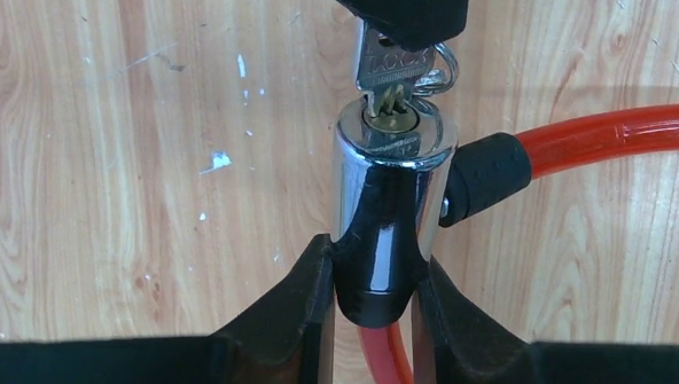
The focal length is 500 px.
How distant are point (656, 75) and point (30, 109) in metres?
0.276

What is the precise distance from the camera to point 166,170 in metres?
0.232

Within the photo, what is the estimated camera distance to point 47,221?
0.275 meters

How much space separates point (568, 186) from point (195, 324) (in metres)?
0.183

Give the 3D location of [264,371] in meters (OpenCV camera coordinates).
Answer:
(-0.007, 0.018, 0.050)

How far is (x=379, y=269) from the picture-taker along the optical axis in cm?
11.0

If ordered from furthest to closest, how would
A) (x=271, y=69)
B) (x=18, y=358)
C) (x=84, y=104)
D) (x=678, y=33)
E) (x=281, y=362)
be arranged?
(x=84, y=104) > (x=271, y=69) > (x=678, y=33) > (x=281, y=362) > (x=18, y=358)

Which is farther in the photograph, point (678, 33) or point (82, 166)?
point (82, 166)

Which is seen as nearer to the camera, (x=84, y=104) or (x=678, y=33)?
(x=678, y=33)

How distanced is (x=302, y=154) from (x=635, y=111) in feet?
0.391

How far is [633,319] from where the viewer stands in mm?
159

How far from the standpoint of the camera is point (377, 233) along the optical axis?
0.103 metres

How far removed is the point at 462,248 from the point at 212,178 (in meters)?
0.112

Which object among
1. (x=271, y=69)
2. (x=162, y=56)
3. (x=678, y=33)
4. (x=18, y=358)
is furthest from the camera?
(x=162, y=56)

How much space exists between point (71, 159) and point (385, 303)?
20.3 cm

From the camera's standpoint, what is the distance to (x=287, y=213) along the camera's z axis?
209mm

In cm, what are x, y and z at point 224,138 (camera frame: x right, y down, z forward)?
(-4.8, -2.3, 21.4)

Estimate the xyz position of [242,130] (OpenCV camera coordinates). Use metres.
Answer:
(-0.039, -0.025, 0.209)

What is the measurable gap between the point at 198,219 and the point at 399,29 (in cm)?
17.4

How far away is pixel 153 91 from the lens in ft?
0.737

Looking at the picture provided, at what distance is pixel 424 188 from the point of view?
9.5 cm

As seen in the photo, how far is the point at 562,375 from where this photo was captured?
1.43 inches

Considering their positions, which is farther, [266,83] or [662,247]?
[266,83]
